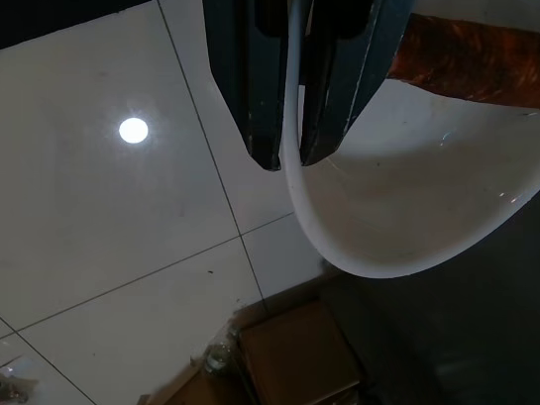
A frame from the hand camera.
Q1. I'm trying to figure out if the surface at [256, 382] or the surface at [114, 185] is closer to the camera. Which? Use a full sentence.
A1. Between the surface at [256, 382] and the surface at [114, 185], the one closer to the camera is the surface at [114, 185].

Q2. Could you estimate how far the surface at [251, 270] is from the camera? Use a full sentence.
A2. The range from the camera to the surface at [251, 270] is 38 in.

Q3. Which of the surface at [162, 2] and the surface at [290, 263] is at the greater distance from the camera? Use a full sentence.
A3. Measured from the camera, the farther of the surface at [162, 2] and the surface at [290, 263] is the surface at [290, 263].

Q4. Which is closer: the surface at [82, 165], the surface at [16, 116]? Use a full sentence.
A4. Of the surface at [82, 165] and the surface at [16, 116], the lower depth value goes to the surface at [16, 116].

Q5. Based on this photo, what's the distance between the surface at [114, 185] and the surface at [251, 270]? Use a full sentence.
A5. The segment joining the surface at [114, 185] and the surface at [251, 270] has a length of 16 in.

